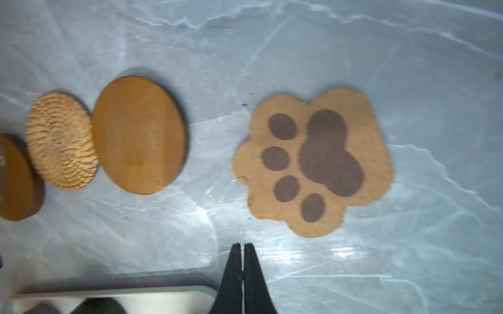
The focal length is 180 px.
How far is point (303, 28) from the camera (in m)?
0.138
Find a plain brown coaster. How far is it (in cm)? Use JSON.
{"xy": [138, 123], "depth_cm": 17.3}
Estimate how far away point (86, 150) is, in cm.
19.9
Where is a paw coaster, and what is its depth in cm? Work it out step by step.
Position in the image: (313, 165)
Endpoints: (286, 94), (335, 229)
Span in the image = √((335 − 286)² + (229 − 94)²) = 144 px
Physical span ≈ 11.6 cm
Depth = focal length × physical span / span in the image = 180 × 11.6 / 144 = 14.5 cm
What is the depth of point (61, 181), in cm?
21.3
